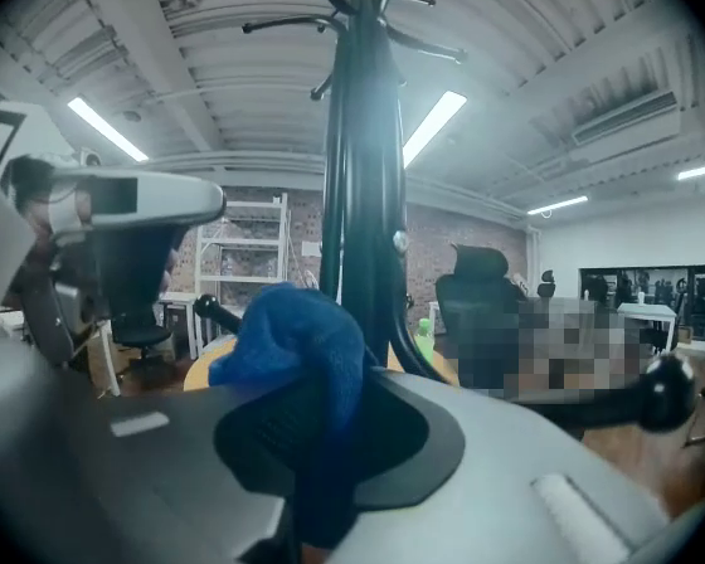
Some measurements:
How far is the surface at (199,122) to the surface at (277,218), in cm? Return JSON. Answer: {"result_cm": 154.2}
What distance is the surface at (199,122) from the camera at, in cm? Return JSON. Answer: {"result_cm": 132.6}
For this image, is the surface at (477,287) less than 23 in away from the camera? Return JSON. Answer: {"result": false}
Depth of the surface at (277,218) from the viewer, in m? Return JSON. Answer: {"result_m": 2.444}
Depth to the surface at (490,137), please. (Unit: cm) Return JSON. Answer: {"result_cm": 181.2}
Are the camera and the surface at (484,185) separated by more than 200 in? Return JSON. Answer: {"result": false}
